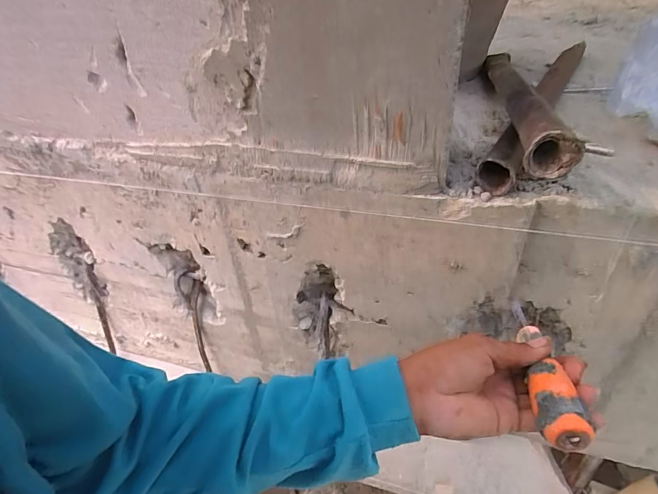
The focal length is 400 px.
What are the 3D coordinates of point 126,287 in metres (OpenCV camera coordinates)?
(-0.303, 0.061, 0.600)

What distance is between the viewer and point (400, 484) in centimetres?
54.9

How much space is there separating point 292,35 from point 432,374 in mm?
277

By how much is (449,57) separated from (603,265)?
0.745 ft

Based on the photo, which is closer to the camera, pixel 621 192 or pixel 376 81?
pixel 376 81

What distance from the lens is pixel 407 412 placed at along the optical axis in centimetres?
29.2

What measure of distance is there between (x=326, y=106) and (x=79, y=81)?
26.3 cm

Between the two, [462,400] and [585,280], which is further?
[585,280]

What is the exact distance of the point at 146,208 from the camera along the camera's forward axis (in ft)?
1.57

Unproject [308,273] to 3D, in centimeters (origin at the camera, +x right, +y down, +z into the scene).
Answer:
(-2.4, 3.0, 45.6)

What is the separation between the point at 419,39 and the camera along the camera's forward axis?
280 mm

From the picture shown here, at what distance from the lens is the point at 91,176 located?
0.47m

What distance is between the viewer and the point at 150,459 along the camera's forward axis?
0.28 metres

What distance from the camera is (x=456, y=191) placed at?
0.35 meters

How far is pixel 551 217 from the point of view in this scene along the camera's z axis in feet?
1.11

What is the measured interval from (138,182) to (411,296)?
33.0 cm

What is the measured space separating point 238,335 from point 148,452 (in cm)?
30.0

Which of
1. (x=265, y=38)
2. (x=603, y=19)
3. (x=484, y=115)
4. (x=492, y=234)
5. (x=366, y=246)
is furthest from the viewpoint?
(x=603, y=19)

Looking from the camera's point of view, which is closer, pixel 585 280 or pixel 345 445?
pixel 345 445

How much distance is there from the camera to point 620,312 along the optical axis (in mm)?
379

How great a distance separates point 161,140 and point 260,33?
174 mm

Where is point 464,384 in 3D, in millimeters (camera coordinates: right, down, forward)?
(99, 101, 293)

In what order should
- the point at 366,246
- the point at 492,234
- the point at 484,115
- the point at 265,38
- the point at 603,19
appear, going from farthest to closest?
1. the point at 603,19
2. the point at 484,115
3. the point at 366,246
4. the point at 492,234
5. the point at 265,38
